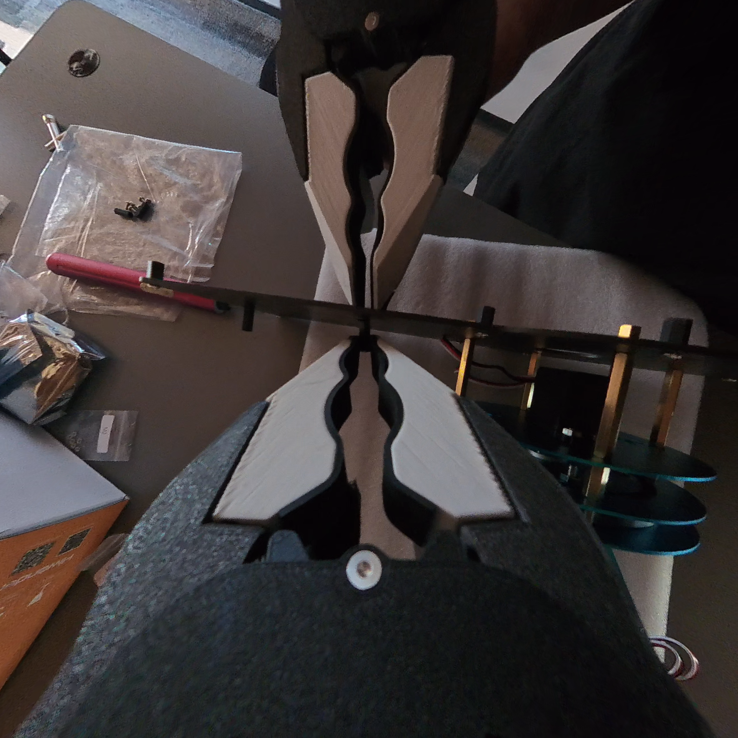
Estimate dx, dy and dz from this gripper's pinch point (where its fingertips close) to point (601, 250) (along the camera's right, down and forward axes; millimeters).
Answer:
(186, -80, 94)

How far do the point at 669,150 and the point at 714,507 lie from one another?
24.2 centimetres

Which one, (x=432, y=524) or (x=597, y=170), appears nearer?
(x=432, y=524)

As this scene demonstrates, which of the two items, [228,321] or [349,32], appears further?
[228,321]

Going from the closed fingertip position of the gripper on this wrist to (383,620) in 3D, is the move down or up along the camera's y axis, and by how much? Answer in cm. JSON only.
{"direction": "down", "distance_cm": 5.2}

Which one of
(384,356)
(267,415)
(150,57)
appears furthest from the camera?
(150,57)

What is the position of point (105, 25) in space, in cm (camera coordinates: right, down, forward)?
(-27.8, -36.3, 32.7)

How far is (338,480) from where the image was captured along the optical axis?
72 mm

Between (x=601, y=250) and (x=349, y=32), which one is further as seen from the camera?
(x=601, y=250)

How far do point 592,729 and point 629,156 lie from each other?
0.299 m

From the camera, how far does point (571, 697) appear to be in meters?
0.039

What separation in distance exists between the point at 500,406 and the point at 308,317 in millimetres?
134

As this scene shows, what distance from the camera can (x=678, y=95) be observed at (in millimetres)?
188

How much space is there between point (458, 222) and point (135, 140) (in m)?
0.317

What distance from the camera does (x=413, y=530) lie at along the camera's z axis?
74 mm

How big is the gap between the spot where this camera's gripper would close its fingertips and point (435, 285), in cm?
12.7

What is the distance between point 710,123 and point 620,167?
0.145 ft

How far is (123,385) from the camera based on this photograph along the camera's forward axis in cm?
26.4

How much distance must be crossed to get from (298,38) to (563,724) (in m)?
0.214

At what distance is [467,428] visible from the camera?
0.085 m

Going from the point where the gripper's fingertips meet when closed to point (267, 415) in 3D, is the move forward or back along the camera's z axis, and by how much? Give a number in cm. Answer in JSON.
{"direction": "back", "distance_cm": 6.4}

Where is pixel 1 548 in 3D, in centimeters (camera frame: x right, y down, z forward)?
(-20.0, 9.8, 16.8)

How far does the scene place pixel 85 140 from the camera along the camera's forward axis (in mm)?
301

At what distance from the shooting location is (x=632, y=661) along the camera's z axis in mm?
45

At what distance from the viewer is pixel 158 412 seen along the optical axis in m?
0.258

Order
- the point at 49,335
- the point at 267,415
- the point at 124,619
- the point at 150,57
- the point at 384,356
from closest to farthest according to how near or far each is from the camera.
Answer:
1. the point at 124,619
2. the point at 267,415
3. the point at 384,356
4. the point at 49,335
5. the point at 150,57

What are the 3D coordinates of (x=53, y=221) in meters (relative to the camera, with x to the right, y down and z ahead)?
(-0.298, -0.139, 0.292)
